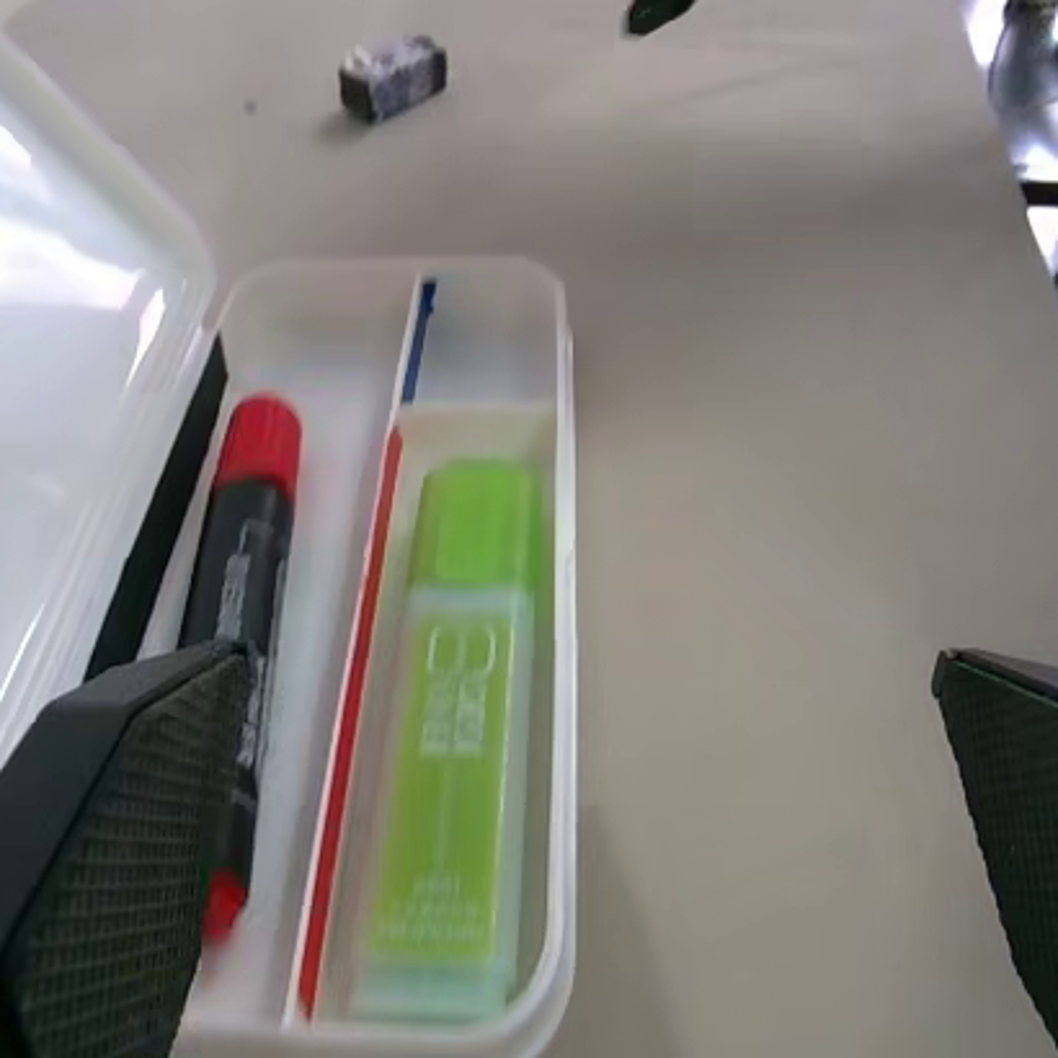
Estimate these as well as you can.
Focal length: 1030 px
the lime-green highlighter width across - 2.3 centimetres
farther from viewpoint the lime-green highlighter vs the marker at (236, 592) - the marker
